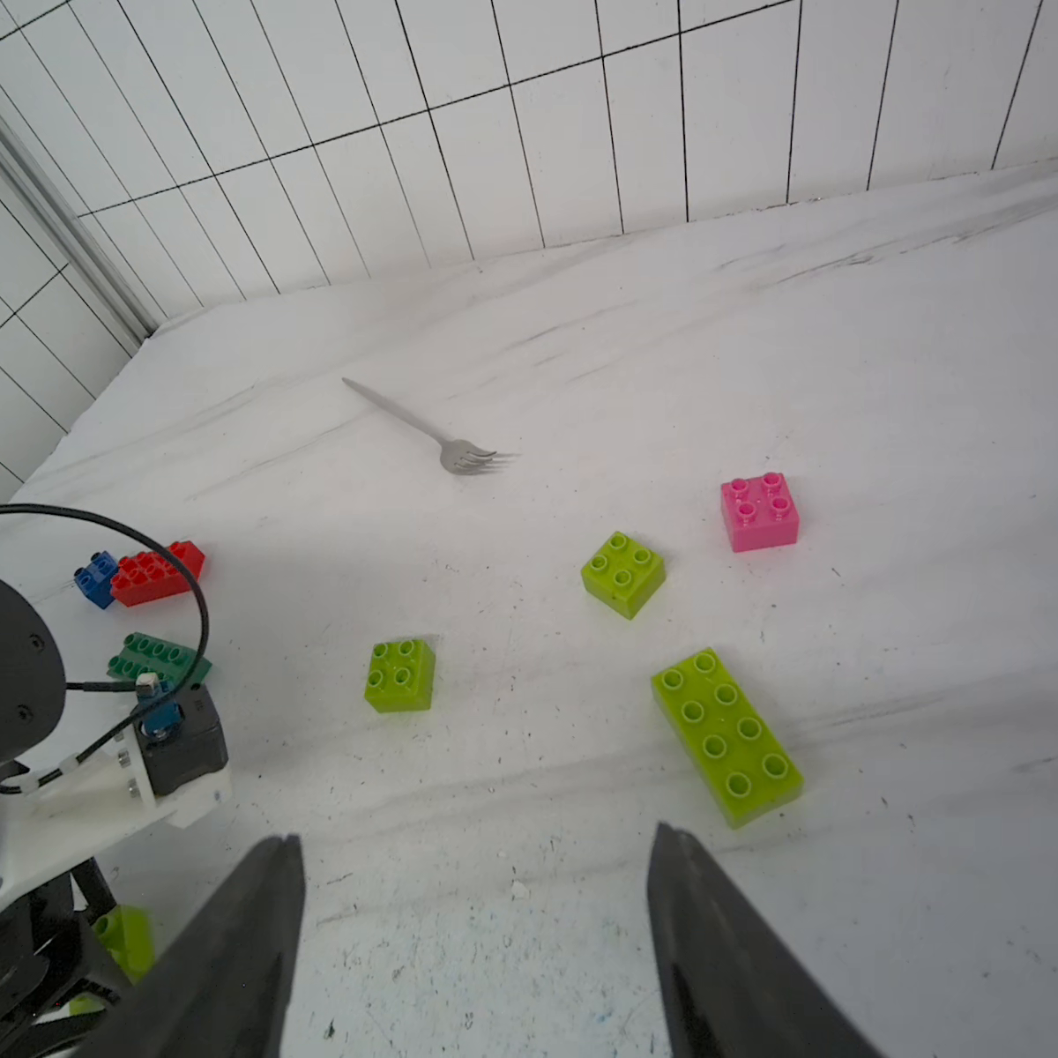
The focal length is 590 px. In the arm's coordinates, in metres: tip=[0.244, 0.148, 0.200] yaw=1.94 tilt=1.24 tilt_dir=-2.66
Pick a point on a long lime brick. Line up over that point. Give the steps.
Long lime brick: at (729, 738)
Spot straight below the gripper: (625, 1019)
Error right in the picture ≈ 0.061 m
Error up in the picture ≈ 0.086 m
Picture right, in the arm's axes = (cos(yaw), sin(yaw)) = (cos(1.94), sin(1.94)) = (-0.361, 0.933)
Picture up, in the arm's axes = (-sin(yaw), cos(yaw)) = (-0.933, -0.361)
Move = error right × picture right + error up × picture up = 0.061 × (-0.361, 0.933) + 0.086 × (-0.933, -0.361) = (-0.102, 0.026) m
New position = tip + move = (0.244, 0.148) + (-0.102, 0.026) = (0.142, 0.174) m
Length of the move = √((-0.102)² + 0.026²) = 0.105 m
Lined up already (within 0.02 m)? 0.105 ≥ 0.02, so no
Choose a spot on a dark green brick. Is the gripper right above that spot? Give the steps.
Dark green brick: at (156, 659)
Spot straight below the gripper: (625, 1019)
Error right in the picture ≈ -0.272 m
Error up in the picture ≈ 0.180 m
Picture right, in the arm's axes = (cos(yaw), sin(yaw)) = (cos(1.94), sin(1.94)) = (-0.361, 0.933)
Picture up, in the arm's axes = (-sin(yaw), cos(yaw)) = (-0.933, -0.361)
Move = error right × picture right + error up × picture up = -0.272 × (-0.361, 0.933) + 0.180 × (-0.933, -0.361) = (-0.070, -0.319) m
New position = tip + move = (0.244, 0.148) + (-0.070, -0.319) = (0.174, -0.171) m
Length of the move = √((-0.070)² + (-0.319)²) = 0.327 m
Lined up (within 0.02 m)? 0.327 ≥ 0.02, so no
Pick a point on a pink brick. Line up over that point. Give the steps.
Pink brick: at (760, 513)
Spot straight below the gripper: (625, 1019)
Error right in the picture ≈ 0.107 m
Error up in the picture ≈ 0.192 m
Picture right, in the arm's axes = (cos(yaw), sin(yaw)) = (cos(1.94), sin(1.94)) = (-0.361, 0.933)
Picture up, in the arm's axes = (-sin(yaw), cos(yaw)) = (-0.933, -0.361)
Move = error right × picture right + error up × picture up = 0.107 × (-0.361, 0.933) + 0.192 × (-0.933, -0.361) = (-0.218, 0.031) m
New position = tip + move = (0.244, 0.148) + (-0.218, 0.031) = (0.026, 0.179) m
Length of the move = √((-0.218)² + 0.031²) = 0.220 m
Lined up already (within 0.02 m)? 0.220 ≥ 0.02, so no
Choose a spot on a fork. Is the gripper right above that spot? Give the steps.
Fork: at (425, 429)
Spot straight below the gripper: (625, 1019)
Error right in the picture ≈ -0.097 m
Error up in the picture ≈ 0.351 m
Picture right, in the arm's axes = (cos(yaw), sin(yaw)) = (cos(1.94), sin(1.94)) = (-0.361, 0.933)
Picture up, in the arm's axes = (-sin(yaw), cos(yaw)) = (-0.933, -0.361)
Move = error right × picture right + error up × picture up = -0.097 × (-0.361, 0.933) + 0.351 × (-0.933, -0.361) = (-0.292, -0.217) m
New position = tip + move = (0.244, 0.148) + (-0.292, -0.217) = (-0.048, -0.069) m
Length of the move = √((-0.292)² + (-0.217)²) = 0.364 m
Lined up (within 0.02 m)? 0.364 ≥ 0.02, so no
